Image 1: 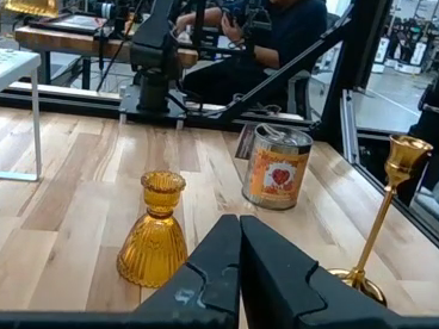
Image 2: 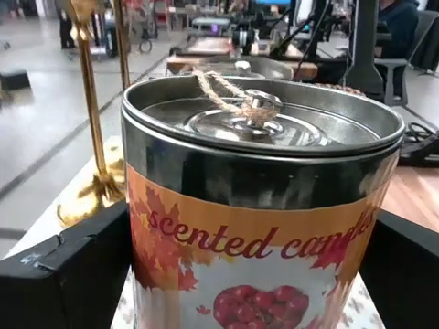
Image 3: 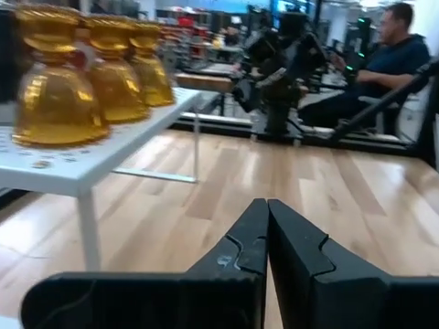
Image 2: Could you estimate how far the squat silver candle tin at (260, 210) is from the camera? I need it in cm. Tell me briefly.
The distance between the lens and the squat silver candle tin at (260, 210) is 5.9 centimetres.
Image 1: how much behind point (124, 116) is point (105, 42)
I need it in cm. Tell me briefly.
From the camera, point (105, 42) is more distant than point (124, 116) by 93.4 centimetres.
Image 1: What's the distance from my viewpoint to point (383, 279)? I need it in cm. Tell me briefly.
Relative to the camera, point (383, 279) sits at a depth of 41.5 centimetres.
